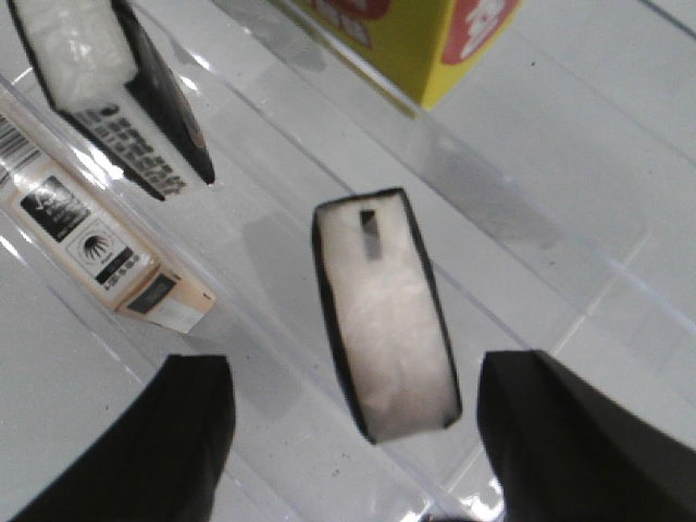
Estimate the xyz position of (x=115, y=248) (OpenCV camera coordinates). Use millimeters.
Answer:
(-80, 0, 187)

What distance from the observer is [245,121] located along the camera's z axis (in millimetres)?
295

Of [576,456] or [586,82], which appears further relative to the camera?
[586,82]

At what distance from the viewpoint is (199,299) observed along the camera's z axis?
0.799 feet

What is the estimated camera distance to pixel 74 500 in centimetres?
7.3

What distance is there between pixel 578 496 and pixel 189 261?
22.9 centimetres

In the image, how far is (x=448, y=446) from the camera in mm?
255

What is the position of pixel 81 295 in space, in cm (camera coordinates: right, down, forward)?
(-13.2, 2.3, 27.0)

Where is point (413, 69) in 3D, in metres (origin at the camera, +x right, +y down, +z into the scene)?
(0.016, -0.041, 0.123)

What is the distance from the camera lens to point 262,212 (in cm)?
28.1

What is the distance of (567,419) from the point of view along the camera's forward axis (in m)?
0.090

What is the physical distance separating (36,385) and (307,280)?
5.47 inches

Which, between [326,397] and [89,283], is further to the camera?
[326,397]

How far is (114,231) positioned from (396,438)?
12.6cm

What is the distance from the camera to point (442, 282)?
0.276 m

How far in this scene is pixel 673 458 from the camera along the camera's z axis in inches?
2.94

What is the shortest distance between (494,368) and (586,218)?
0.683 ft

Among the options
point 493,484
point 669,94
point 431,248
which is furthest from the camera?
point 669,94

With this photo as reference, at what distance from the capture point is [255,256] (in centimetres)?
27.6

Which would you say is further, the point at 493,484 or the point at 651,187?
the point at 651,187

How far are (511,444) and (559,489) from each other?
17mm

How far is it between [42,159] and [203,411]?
14.5 centimetres

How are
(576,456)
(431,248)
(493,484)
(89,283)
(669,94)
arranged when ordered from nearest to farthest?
(576,456) < (89,283) < (493,484) < (431,248) < (669,94)
